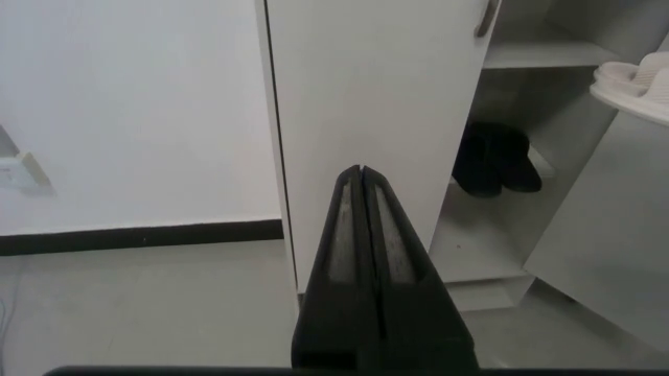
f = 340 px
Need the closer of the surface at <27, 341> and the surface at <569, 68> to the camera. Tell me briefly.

Closer: the surface at <569, 68>

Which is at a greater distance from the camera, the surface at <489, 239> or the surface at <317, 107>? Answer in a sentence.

That would be the surface at <489, 239>.

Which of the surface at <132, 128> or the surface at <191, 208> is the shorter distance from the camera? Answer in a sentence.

I'd say the surface at <132, 128>.

